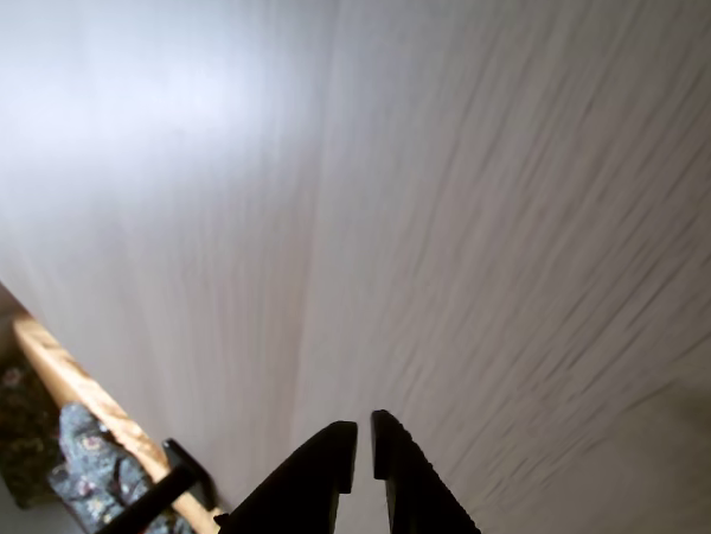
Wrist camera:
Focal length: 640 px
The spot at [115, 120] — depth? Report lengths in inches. 12.1
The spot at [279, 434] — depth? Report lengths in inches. 14.1
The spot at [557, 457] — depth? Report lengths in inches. 8.1
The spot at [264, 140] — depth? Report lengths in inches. 9.1
